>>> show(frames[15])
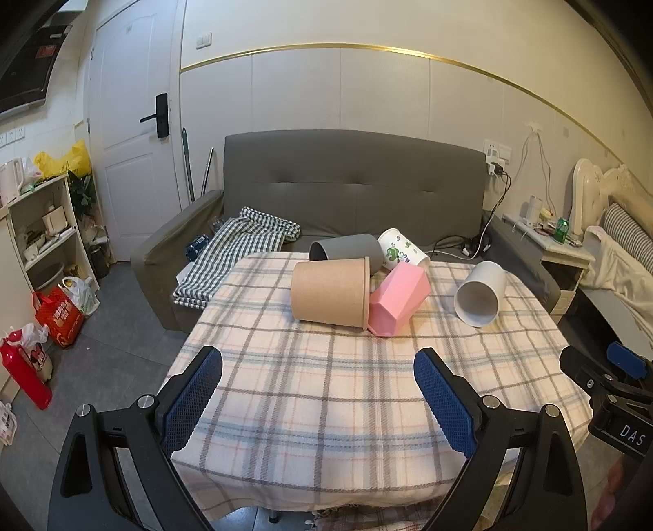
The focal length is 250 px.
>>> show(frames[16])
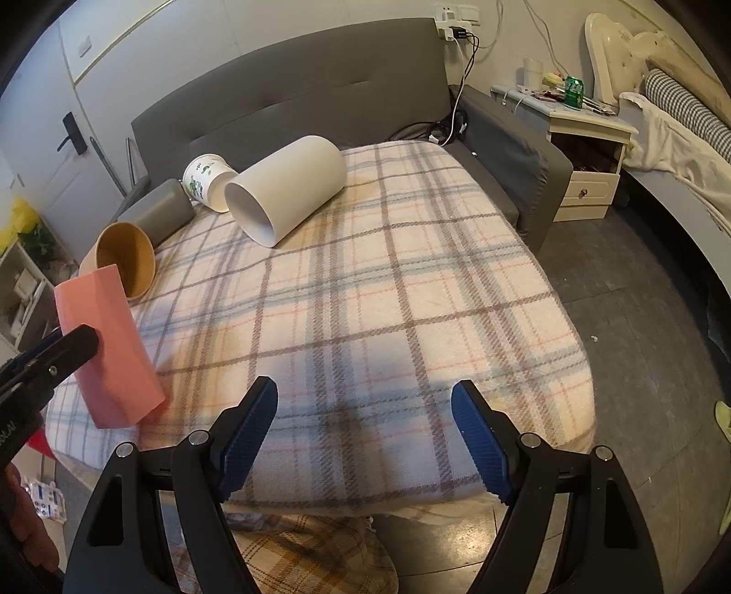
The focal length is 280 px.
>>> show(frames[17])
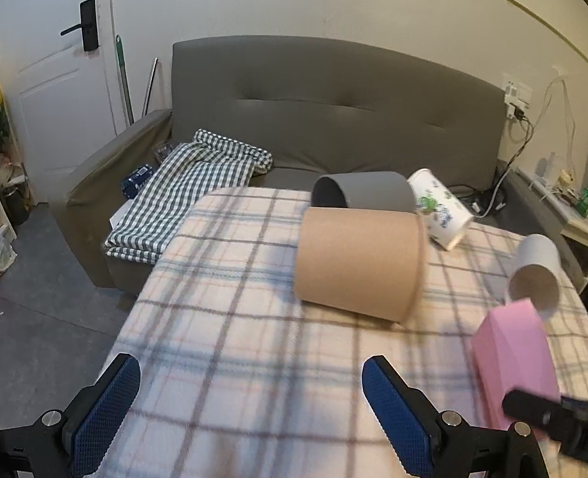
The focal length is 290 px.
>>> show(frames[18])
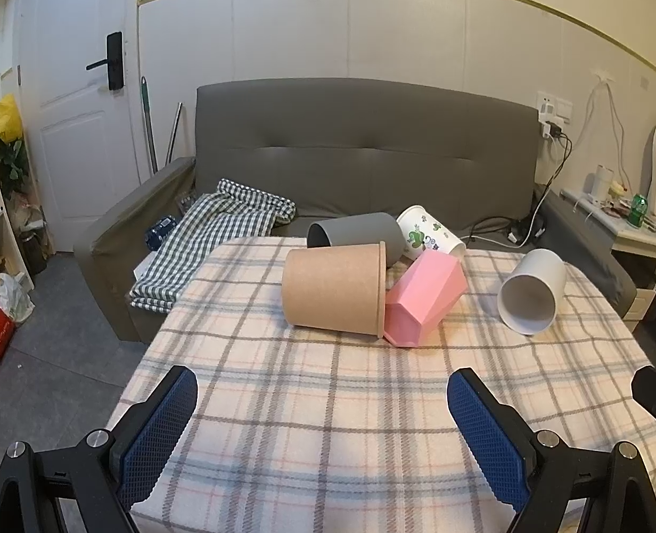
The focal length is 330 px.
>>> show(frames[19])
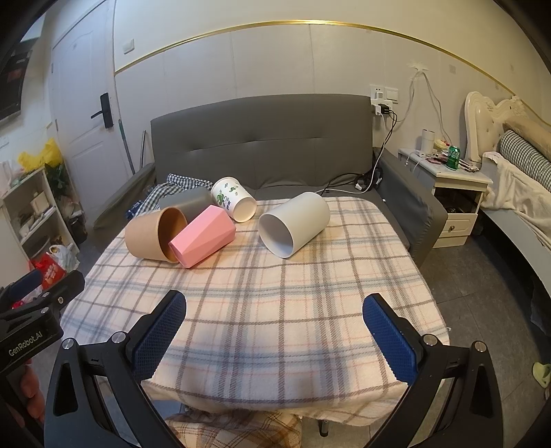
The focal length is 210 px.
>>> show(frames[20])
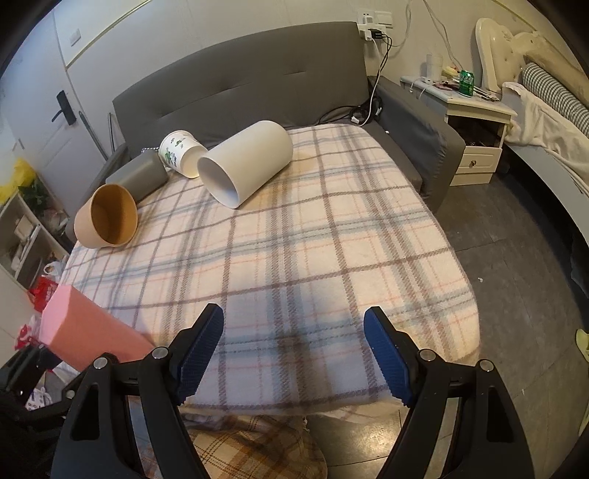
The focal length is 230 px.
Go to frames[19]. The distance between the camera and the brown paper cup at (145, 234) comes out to 272 mm.
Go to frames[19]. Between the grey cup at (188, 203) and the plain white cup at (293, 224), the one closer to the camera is the plain white cup.
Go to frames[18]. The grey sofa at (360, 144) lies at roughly 949 mm from the camera.
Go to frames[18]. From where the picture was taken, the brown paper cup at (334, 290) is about 268 mm away.
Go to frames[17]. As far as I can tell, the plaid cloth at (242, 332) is 205 mm from the camera.
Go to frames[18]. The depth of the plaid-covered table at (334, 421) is 227 mm.
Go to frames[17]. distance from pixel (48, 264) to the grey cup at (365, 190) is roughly 1282 mm
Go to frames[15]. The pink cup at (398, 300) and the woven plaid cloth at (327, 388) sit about 128 mm from each other.
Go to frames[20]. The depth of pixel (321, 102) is 778 mm.
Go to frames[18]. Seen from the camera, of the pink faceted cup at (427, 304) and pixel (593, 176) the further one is pixel (593, 176).
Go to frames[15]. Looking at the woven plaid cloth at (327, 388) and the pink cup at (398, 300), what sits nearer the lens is the woven plaid cloth.
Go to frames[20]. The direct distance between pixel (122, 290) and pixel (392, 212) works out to 309 mm.
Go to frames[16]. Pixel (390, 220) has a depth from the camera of 231 mm.
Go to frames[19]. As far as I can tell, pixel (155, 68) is 782 mm from the camera.
